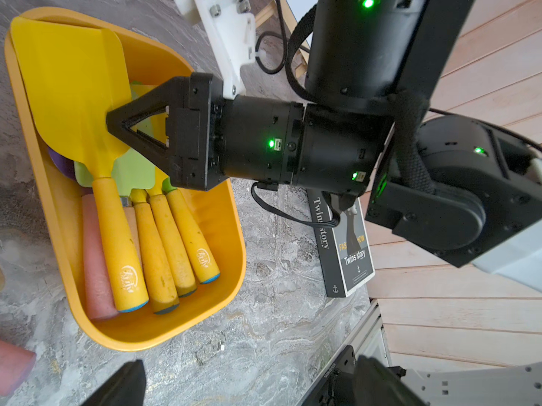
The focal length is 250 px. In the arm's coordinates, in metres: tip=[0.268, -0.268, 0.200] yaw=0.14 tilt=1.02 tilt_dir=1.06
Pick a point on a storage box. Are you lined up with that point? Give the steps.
Storage box: at (139, 338)
Going straight down, the gripper lands at: (129, 338)
Error right in the picture ≈ 0.009 m
Error up in the picture ≈ -0.001 m
Picture right, in the arm's axes = (cos(yaw), sin(yaw)) = (cos(0.14), sin(0.14)) = (0.990, 0.140)
Picture up, in the arm's axes = (-sin(yaw), cos(yaw)) = (-0.140, 0.990)
Move = error right × picture right + error up × picture up = 0.009 × (0.990, 0.140) + (-0.001) × (-0.140, 0.990) = (0.009, 0.000) m
Target = tip + move = (0.268, -0.268) + (0.009, 0.000) = (0.277, -0.268) m
Length of the move = √(0.009² + 0.000²) = 0.009 m
Lined up (within 0.02 m)? 0.009 < 0.02, so yes
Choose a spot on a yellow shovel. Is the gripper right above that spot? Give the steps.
Yellow shovel: at (70, 76)
Going straight down, the gripper lands at: (129, 338)
Error right in the picture ≈ -0.064 m
Error up in the picture ≈ 0.164 m
Picture right, in the arm's axes = (cos(yaw), sin(yaw)) = (cos(0.14), sin(0.14)) = (0.990, 0.140)
Picture up, in the arm's axes = (-sin(yaw), cos(yaw)) = (-0.140, 0.990)
Move = error right × picture right + error up × picture up = -0.064 × (0.990, 0.140) + 0.164 × (-0.140, 0.990) = (-0.086, 0.153) m
Target = tip + move = (0.268, -0.268) + (-0.086, 0.153) = (0.182, -0.115) m
Length of the move = √((-0.086)² + 0.153²) = 0.176 m
Lined up (within 0.02 m)? 0.176 ≥ 0.02, so no
